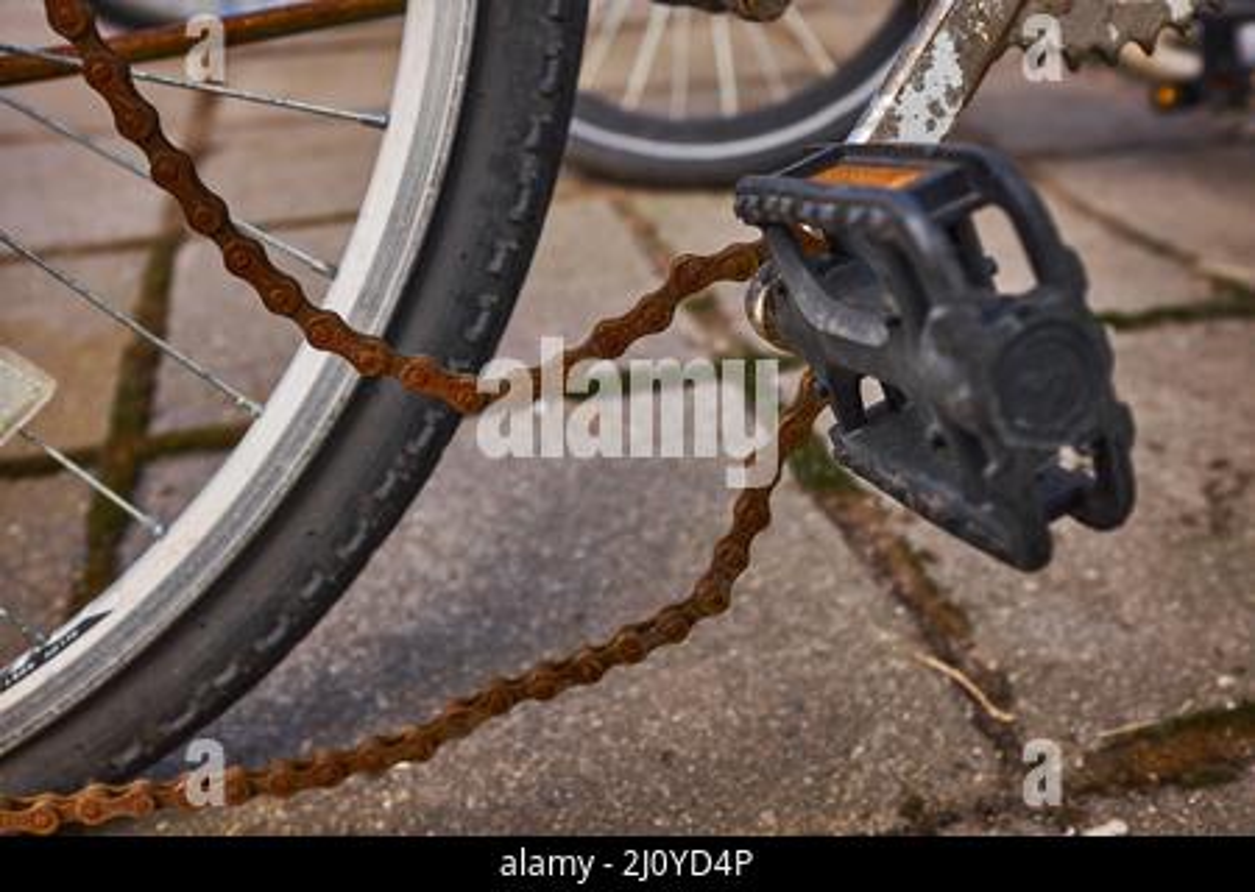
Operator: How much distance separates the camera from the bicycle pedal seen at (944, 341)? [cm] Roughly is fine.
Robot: About 50 centimetres.
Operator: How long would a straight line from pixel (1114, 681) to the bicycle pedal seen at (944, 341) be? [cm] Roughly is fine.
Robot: ~24 centimetres
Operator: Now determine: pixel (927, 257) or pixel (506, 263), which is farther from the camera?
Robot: Pixel (506, 263) is deeper.
